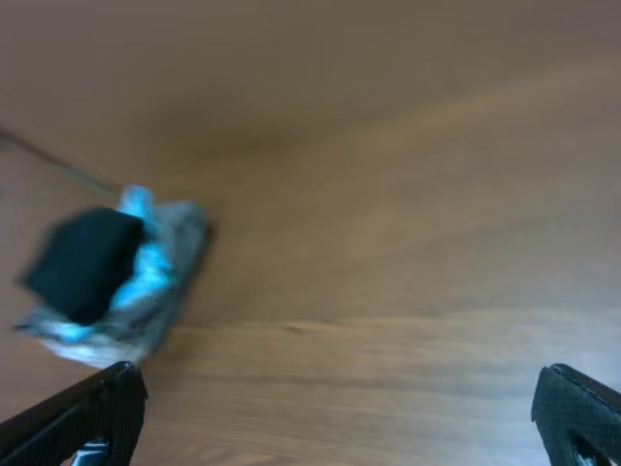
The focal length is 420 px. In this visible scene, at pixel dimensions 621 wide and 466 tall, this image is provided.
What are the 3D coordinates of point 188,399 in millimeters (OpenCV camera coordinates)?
(-172, 236, 606)

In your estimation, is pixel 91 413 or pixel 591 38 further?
pixel 591 38

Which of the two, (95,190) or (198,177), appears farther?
(95,190)

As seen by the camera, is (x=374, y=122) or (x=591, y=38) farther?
(x=374, y=122)

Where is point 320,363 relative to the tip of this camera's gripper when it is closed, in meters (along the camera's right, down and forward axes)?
(0.007, 0.128, 0.431)

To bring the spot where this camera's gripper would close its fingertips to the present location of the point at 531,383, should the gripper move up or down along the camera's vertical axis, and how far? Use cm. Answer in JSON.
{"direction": "down", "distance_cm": 11.2}

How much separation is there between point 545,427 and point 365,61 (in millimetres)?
623

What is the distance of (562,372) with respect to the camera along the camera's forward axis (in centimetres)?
8.2

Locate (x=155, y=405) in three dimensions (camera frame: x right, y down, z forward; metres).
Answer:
(-0.225, 0.253, 0.630)

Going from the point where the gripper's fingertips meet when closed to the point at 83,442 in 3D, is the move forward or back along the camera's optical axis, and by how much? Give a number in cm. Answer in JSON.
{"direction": "back", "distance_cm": 1.8}

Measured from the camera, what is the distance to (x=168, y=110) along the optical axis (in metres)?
0.801

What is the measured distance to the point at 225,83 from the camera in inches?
28.32

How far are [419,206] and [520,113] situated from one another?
0.195 metres

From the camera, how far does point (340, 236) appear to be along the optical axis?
62.0cm

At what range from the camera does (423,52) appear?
1.970ft

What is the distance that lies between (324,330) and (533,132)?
1.259 ft

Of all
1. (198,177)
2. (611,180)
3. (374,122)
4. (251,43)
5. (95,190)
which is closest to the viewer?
(611,180)

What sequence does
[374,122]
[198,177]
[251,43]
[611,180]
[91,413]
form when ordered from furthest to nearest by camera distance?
[198,177] → [374,122] → [251,43] → [611,180] → [91,413]

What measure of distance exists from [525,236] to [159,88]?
0.643 metres

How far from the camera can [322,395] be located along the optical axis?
0.500 meters

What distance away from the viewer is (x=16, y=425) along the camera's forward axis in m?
0.067

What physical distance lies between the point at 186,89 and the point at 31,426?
756mm

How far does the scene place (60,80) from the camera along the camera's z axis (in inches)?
30.67

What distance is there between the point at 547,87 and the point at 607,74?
0.072 m

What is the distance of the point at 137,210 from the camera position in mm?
752

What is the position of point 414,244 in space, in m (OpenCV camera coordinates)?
(0.138, 0.015, 0.546)

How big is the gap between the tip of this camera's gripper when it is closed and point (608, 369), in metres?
0.389
